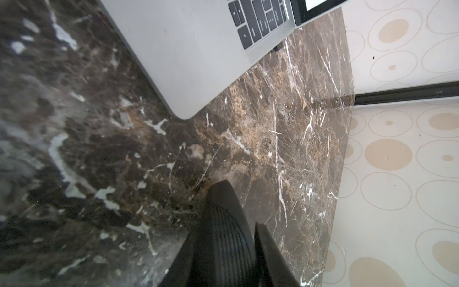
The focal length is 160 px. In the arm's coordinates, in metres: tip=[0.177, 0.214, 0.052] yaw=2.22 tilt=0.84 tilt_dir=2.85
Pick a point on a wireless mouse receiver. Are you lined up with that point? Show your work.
Wireless mouse receiver: at (278, 47)
Spot straight below the gripper: (191, 209)
Error right in the picture ≈ 0.119 m
Error up in the picture ≈ 0.162 m
Picture right, in the arm's axes = (cos(yaw), sin(yaw)) = (cos(2.22), sin(2.22)) = (-0.605, 0.797)
Picture up, in the arm's axes = (-sin(yaw), cos(yaw)) = (-0.797, -0.605)
Move = error right × picture right + error up × picture up = 0.119 × (-0.605, 0.797) + 0.162 × (-0.797, -0.605) = (-0.201, -0.003) m
Goal = tip + move = (0.177, 0.214) + (-0.201, -0.003) = (-0.024, 0.211) m
Length of the move = √((-0.201)² + (-0.003)²) = 0.201 m
Lined up (within 0.02 m)? 0.201 ≥ 0.02, so no
